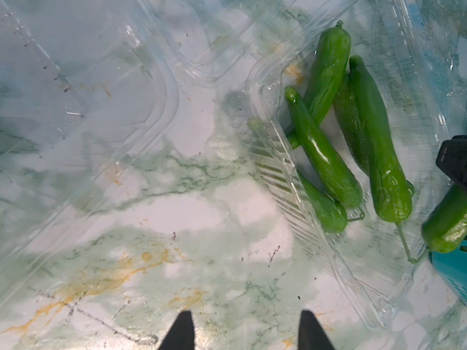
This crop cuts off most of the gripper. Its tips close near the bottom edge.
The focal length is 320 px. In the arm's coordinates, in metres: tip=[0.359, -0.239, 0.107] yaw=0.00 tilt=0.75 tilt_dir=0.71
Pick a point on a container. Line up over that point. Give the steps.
Container: pixel (372, 254)
Where the gripper would land: (140, 247)
Offset right in the picture: about 0.198 m
Offset up in the picture: about -0.039 m
Picture right, in the arm's axes = (cos(yaw), sin(yaw)) = (cos(0.00), sin(0.00)) = (1.000, 0.000)
Picture up, in the arm's axes = (-sin(yaw), cos(yaw)) = (0.000, 1.000)
Move = offset right * picture right + offset up * picture up = 0.198 * (1.000, 0.000) + (-0.039) * (0.000, 1.000) = (0.198, -0.039) m
New position = tip + move = (0.359, -0.239) + (0.198, -0.039) = (0.557, -0.278) m
Distance to move = sqrt(0.198^2 + (-0.039)^2) = 0.202 m
Lined up to begin with (within 0.02 m)? 0.202 >= 0.02, so no
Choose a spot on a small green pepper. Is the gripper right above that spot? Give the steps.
Small green pepper: pixel (391, 193)
Where the gripper would land: (140, 247)
Offset right in the picture: about 0.148 m
Offset up in the picture: about 0.020 m
Picture right, in the arm's axes = (cos(yaw), sin(yaw)) = (cos(0.00), sin(0.00)) = (1.000, 0.000)
Picture up, in the arm's axes = (-sin(yaw), cos(yaw)) = (0.000, 1.000)
Move = offset right * picture right + offset up * picture up = 0.148 * (1.000, 0.000) + 0.020 * (0.000, 1.000) = (0.148, 0.020) m
New position = tip + move = (0.359, -0.239) + (0.148, 0.020) = (0.507, -0.219) m
Distance to move = sqrt(0.148^2 + 0.020^2) = 0.149 m
Lined up (within 0.02 m)? 0.149 >= 0.02, so no
